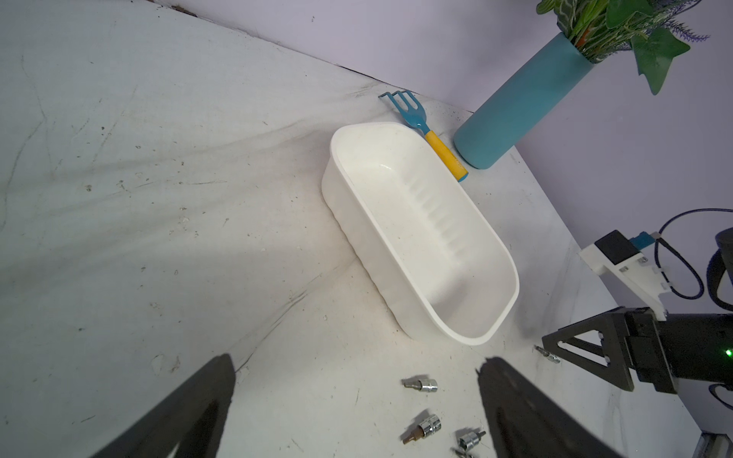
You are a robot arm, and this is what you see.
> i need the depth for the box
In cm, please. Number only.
26.7
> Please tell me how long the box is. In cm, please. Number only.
24.4
